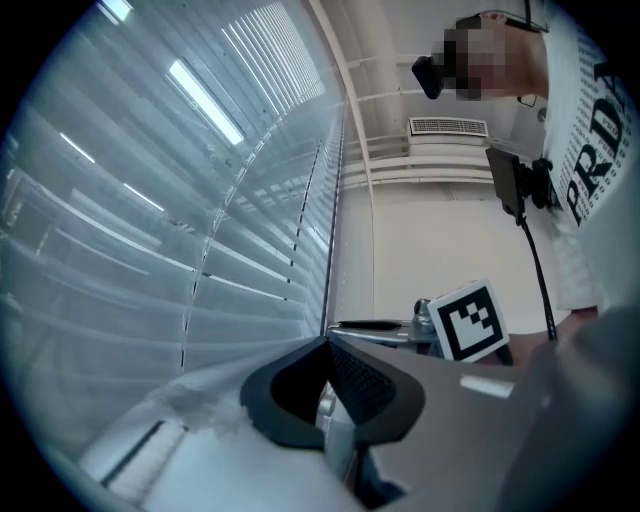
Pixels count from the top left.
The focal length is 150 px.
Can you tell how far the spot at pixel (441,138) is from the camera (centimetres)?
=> 120.4cm
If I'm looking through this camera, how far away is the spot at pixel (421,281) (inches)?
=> 56.3in
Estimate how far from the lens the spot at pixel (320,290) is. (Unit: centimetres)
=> 21.0cm
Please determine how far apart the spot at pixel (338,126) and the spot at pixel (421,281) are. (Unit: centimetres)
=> 159.6cm
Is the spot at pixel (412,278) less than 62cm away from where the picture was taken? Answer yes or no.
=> No
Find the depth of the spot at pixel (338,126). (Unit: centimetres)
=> 37.7cm
